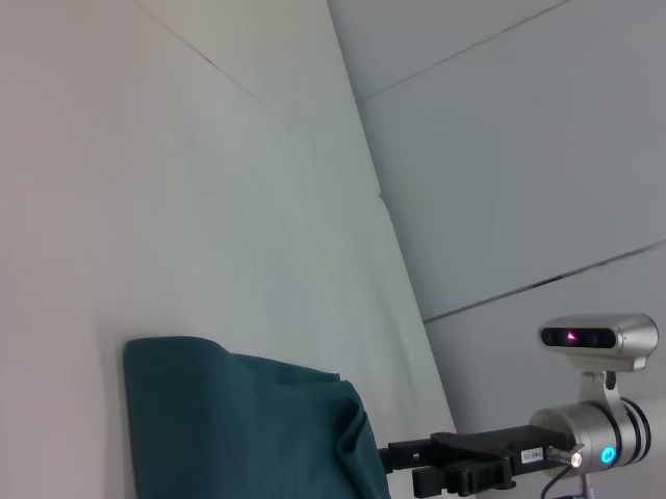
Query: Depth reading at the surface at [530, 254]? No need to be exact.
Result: 907 mm
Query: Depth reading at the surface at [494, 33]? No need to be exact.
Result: 981 mm
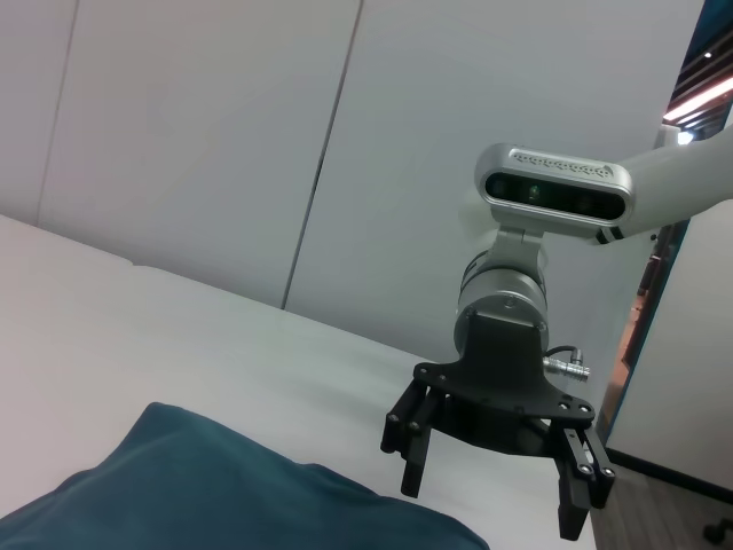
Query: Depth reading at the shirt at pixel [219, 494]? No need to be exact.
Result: 410 mm
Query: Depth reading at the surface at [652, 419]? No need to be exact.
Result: 2487 mm
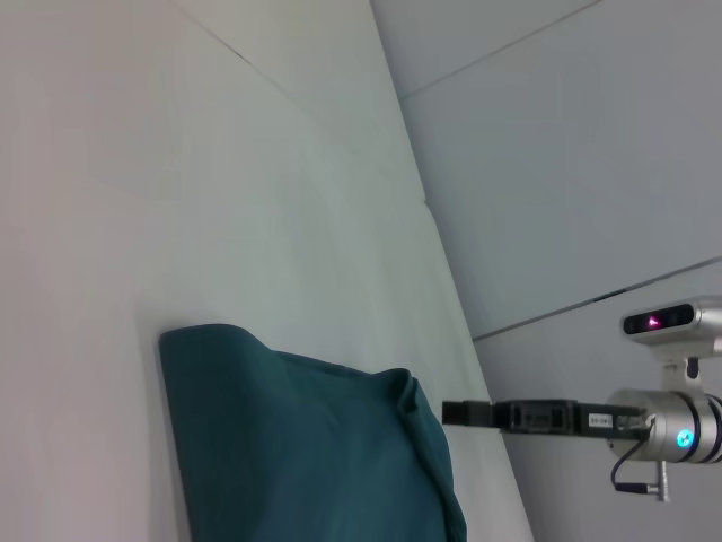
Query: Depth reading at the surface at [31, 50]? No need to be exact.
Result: 338 mm
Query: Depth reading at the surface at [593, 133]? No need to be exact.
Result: 918 mm
